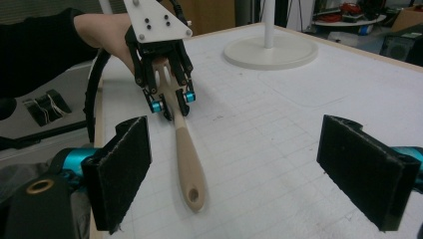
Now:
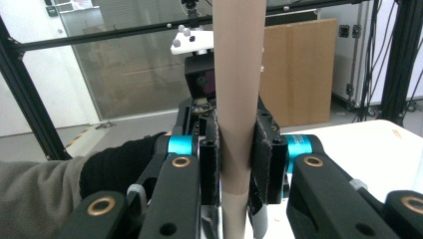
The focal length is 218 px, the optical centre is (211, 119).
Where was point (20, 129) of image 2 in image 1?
out of view
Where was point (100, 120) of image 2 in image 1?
out of view
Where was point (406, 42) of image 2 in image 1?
out of view
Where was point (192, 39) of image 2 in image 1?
moved
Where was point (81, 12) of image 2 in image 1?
out of view
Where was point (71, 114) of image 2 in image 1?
out of view
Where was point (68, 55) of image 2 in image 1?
out of view
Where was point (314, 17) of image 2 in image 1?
out of view
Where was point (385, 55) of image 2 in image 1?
out of view
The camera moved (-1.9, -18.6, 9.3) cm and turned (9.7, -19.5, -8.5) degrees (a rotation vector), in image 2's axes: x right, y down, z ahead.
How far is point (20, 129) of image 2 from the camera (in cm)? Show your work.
Same point in image 1: out of view, so can't triangulate
Estimated depth ≈ 279.6 cm
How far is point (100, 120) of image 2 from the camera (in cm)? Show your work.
Same point in image 1: out of view, so can't triangulate
Estimated depth ≈ 274.2 cm
